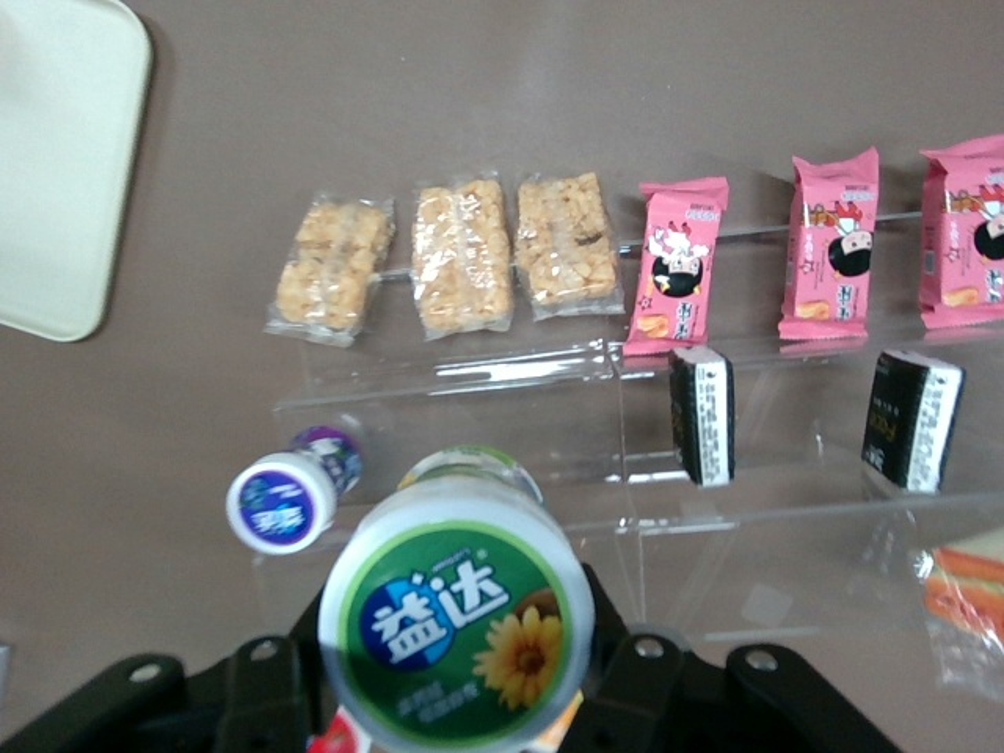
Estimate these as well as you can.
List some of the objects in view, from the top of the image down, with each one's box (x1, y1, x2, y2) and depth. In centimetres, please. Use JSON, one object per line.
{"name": "white tray", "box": [0, 0, 152, 342], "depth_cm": 45.9}
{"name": "pink snack packet", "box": [919, 135, 1004, 329], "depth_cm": 39.6}
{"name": "pink snack packet", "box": [778, 147, 878, 340], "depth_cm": 39.1}
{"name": "wrapped rice cracker bar", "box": [516, 173, 624, 320], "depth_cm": 42.2}
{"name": "pink snack packet", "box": [623, 177, 728, 356], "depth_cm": 39.7}
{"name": "wrapped rice cracker bar", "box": [411, 177, 513, 340], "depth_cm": 43.4}
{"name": "wrapped rice cracker bar", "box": [265, 193, 394, 347], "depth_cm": 42.9}
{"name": "clear acrylic display stand", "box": [256, 216, 1004, 657], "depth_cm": 49.2}
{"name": "black small box", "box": [670, 345, 734, 486], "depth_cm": 33.9}
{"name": "black small box", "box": [861, 350, 965, 493], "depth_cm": 33.9}

